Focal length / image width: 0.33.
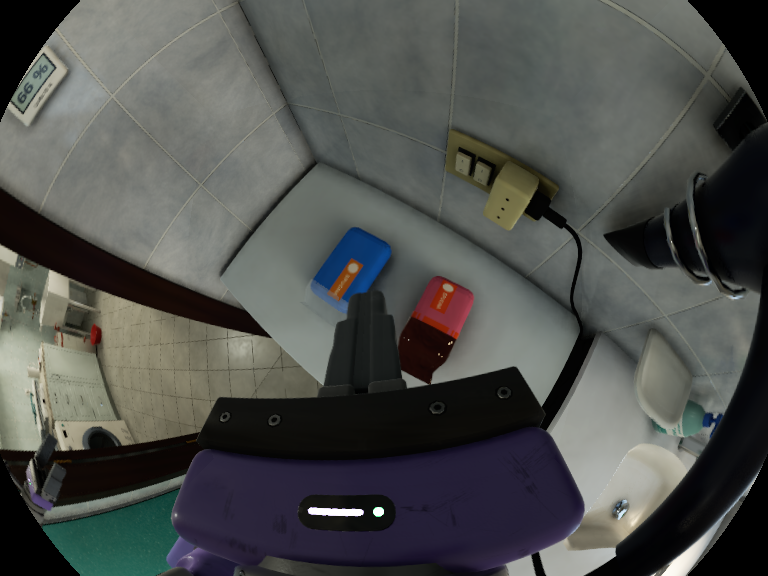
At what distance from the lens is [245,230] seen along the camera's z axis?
21.14 inches

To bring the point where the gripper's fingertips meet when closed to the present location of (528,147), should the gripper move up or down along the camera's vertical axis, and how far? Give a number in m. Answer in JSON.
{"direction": "up", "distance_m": 0.168}

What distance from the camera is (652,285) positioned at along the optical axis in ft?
0.650

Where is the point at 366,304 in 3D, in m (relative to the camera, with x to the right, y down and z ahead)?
(-0.009, 0.009, 0.132)

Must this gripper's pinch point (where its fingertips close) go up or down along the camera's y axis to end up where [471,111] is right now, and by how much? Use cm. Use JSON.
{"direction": "up", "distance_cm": 21.1}

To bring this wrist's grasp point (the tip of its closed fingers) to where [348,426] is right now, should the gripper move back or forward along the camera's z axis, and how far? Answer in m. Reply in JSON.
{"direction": "back", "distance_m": 0.098}

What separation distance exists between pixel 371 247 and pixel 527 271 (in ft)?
0.956

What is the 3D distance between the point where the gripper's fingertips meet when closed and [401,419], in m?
0.100

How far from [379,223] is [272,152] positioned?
0.294 metres

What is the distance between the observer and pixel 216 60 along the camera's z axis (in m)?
0.224

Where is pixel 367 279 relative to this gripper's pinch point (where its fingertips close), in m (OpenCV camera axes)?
(-0.020, -0.029, 0.277)

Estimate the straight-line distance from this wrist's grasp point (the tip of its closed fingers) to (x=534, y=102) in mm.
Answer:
242

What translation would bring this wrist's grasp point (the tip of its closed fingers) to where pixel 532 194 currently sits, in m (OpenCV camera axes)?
(0.168, -0.115, 0.073)

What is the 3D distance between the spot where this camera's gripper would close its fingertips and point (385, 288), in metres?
0.307

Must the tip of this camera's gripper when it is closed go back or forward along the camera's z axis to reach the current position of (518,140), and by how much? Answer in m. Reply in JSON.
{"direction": "forward", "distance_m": 0.062}

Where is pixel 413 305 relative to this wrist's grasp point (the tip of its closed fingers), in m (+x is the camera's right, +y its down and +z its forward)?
(0.061, 0.016, 0.291)

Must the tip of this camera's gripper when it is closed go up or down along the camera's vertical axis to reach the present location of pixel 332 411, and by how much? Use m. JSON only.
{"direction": "down", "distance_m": 0.018}

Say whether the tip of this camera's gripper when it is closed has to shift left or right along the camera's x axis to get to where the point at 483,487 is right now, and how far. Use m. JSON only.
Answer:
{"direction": "right", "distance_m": 0.027}

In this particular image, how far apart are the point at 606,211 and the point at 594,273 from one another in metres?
0.124

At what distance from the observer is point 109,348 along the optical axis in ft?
5.025
